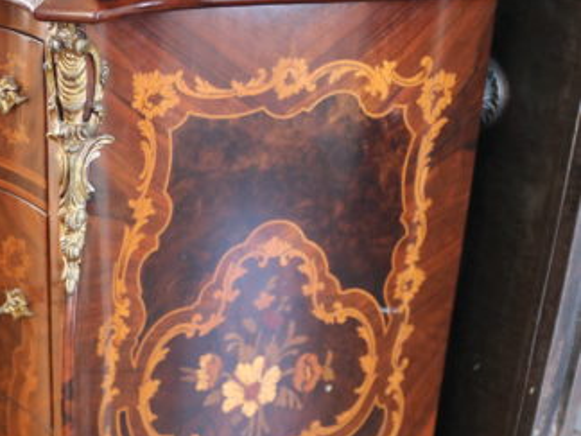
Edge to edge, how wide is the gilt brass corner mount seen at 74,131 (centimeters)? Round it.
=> I'd estimate 5 centimeters.
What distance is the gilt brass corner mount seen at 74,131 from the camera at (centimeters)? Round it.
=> It's about 140 centimeters away.
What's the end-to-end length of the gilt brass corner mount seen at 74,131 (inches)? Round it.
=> Estimated 8 inches.
